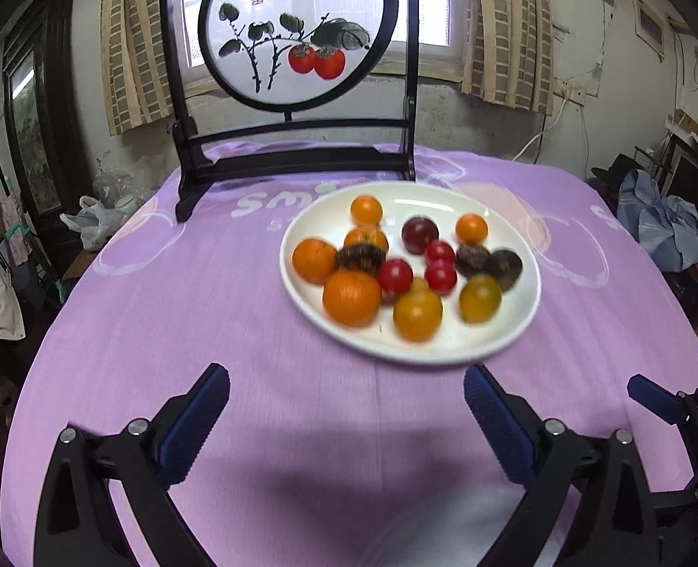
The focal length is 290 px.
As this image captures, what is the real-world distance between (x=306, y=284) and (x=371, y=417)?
0.127 m

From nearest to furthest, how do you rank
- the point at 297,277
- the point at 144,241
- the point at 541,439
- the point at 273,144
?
the point at 541,439
the point at 297,277
the point at 144,241
the point at 273,144

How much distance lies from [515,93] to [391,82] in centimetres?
41.4

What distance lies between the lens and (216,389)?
97 millimetres

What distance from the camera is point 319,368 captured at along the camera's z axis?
0.214 metres

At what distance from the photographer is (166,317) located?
244 mm

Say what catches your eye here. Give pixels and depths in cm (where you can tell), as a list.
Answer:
- white plastic bag [93, 219]
- lilac printed cloth [209, 305]: 25.7 cm
- fruit plate [514, 324]: 20.7 cm

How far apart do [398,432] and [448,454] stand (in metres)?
0.039

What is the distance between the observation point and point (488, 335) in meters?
0.217

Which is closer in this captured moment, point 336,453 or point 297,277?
point 336,453

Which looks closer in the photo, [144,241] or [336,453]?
[336,453]

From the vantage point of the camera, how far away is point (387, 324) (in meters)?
0.233

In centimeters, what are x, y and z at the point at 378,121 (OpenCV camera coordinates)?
(4.1, -22.2, 35.0)

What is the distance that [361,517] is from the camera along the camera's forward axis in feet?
0.441

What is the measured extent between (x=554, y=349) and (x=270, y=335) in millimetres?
258

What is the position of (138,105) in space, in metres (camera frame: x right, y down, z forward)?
(-0.695, -0.595, 0.623)

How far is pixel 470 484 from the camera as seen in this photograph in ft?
0.473

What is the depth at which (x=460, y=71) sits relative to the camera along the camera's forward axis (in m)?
0.729
